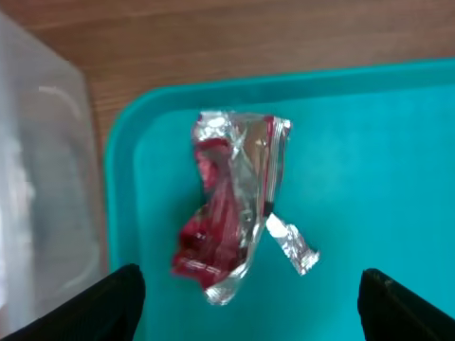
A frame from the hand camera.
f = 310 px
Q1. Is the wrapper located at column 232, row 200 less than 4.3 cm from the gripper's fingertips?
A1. no

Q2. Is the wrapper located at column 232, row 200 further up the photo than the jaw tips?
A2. yes

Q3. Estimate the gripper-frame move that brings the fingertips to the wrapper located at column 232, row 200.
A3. 1.1 cm left, 2.4 cm down and 8.7 cm forward

